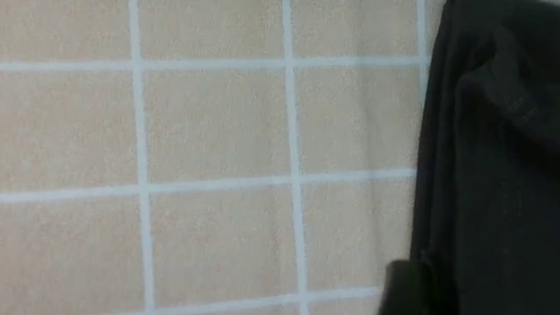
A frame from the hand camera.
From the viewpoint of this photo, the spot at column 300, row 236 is 25.2 cm away.
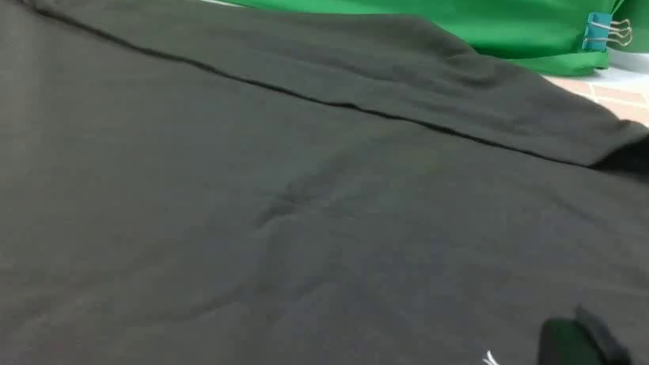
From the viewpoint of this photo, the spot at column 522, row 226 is 42.2 cm away.
